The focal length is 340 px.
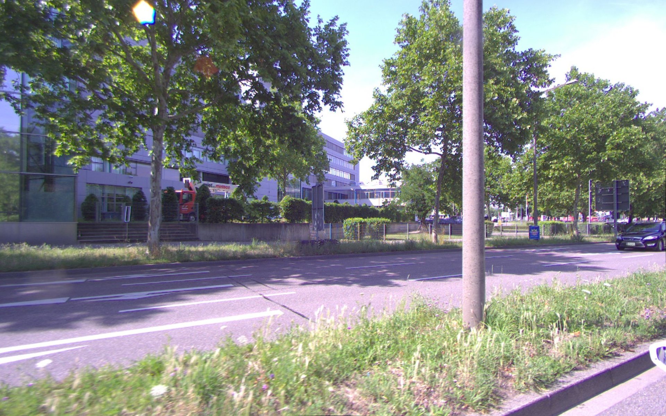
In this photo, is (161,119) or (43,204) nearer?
(161,119)

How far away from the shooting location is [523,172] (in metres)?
28.3

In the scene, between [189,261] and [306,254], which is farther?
[306,254]

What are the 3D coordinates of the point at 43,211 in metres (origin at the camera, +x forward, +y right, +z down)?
(18.07, -15.44, 0.04)

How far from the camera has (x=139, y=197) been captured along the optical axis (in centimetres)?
2604

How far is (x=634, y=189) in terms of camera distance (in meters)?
40.1

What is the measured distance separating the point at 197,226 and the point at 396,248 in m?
13.0

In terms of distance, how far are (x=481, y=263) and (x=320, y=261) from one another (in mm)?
9123

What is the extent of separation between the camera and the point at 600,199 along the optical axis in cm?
3228

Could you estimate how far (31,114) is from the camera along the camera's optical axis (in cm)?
1275

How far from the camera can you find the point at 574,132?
987 inches

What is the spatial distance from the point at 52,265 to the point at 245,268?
17.9 feet

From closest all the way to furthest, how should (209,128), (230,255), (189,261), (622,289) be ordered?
(622,289), (189,261), (230,255), (209,128)

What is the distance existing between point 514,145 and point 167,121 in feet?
54.6

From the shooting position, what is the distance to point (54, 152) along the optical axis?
46.0 ft

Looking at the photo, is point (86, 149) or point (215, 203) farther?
point (215, 203)

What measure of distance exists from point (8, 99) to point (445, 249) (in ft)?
63.7

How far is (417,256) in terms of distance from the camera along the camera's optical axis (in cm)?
1388

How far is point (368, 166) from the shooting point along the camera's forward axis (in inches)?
815

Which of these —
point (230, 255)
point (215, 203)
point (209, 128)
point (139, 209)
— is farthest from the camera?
point (139, 209)

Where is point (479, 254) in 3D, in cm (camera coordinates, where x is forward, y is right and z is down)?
(362, 152, 45)

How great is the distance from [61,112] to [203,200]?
34.2 feet

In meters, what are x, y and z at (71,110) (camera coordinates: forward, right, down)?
(13.23, -10.23, -3.71)
